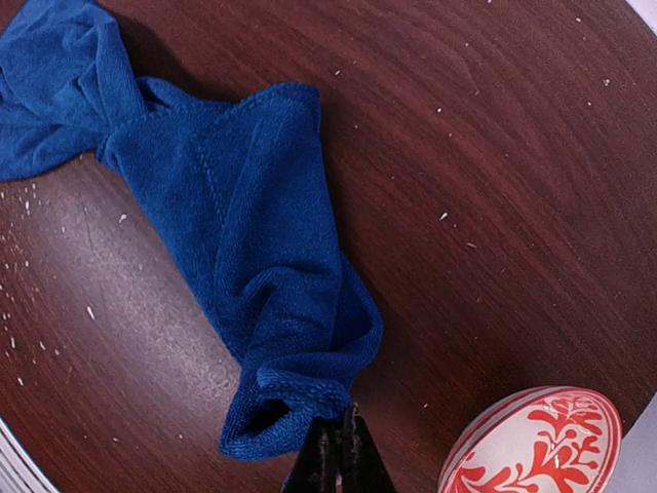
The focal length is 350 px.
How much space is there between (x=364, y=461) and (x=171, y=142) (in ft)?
0.54

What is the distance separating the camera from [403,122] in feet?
0.64

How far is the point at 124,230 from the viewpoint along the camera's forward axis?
19.3cm

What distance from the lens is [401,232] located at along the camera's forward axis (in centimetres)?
19.2

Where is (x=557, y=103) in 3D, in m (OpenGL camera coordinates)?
(0.156, 0.098, -0.194)

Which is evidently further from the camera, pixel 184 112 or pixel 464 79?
pixel 464 79

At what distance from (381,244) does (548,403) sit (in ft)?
0.46

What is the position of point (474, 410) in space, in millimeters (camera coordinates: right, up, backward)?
(88, -104, -189)

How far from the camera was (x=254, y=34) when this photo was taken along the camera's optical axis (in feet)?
0.64

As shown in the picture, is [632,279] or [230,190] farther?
[632,279]

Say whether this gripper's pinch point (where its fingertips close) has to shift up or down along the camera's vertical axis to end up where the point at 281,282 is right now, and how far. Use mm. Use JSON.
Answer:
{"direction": "up", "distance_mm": 36}

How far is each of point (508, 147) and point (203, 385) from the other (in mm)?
238

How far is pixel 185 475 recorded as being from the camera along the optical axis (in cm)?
18.8

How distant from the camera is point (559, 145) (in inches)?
7.59

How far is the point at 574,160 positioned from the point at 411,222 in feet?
0.42

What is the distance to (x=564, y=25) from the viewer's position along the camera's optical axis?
0.643 ft

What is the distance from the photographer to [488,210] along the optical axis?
19.2 cm

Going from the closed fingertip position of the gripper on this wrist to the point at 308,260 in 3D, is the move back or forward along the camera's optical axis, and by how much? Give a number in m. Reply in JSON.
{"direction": "forward", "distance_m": 0.084}

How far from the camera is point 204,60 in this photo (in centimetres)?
19.6

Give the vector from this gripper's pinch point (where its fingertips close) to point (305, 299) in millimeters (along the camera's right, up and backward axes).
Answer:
(-15, 28, -75)

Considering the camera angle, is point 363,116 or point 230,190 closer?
point 230,190

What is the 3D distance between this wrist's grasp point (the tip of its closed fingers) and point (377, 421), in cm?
11.2

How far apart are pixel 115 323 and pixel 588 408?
0.29 m

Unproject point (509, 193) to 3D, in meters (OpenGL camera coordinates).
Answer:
(0.107, 0.031, -0.192)

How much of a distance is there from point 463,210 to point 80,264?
0.25 meters
